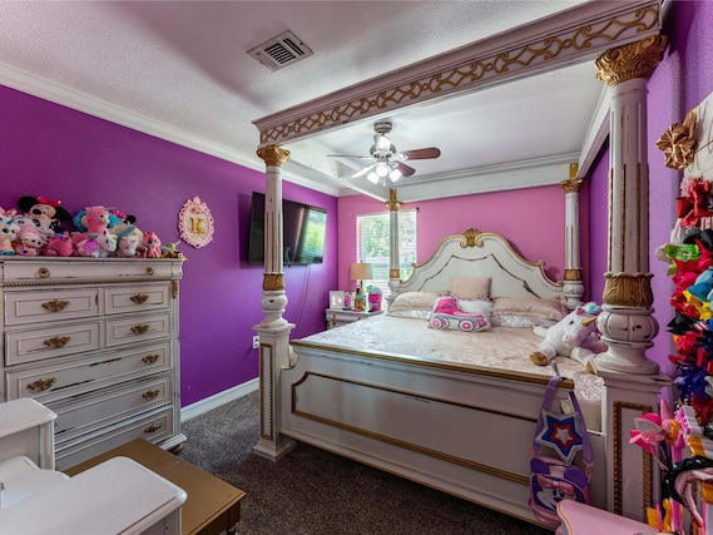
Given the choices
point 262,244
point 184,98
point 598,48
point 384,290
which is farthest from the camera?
point 384,290

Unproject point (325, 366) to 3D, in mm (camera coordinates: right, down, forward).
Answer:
(-210, 663, 2057)

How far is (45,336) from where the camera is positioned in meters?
1.70

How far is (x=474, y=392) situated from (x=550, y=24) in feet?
5.58

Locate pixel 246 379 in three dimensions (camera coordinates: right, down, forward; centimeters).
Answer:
(-119, 120, 330)

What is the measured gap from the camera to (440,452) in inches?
65.8

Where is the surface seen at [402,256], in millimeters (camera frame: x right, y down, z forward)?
(662, -158, 4412)

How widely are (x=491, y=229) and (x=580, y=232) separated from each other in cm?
88

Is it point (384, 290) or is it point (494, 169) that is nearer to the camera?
point (494, 169)

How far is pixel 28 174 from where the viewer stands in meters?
1.90

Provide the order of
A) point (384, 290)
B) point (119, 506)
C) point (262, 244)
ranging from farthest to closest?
point (384, 290) > point (262, 244) > point (119, 506)

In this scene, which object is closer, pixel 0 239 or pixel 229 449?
pixel 0 239

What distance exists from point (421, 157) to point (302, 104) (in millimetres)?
1096

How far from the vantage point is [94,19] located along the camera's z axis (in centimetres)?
143

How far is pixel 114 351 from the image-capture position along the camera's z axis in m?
1.99

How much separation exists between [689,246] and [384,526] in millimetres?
1728

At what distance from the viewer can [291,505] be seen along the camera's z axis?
1708mm

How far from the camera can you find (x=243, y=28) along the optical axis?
1.50m

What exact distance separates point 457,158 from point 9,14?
3.34 m

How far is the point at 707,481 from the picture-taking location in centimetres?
67

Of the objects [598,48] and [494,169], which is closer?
[598,48]

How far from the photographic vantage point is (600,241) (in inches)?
112

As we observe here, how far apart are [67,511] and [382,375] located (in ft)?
4.75
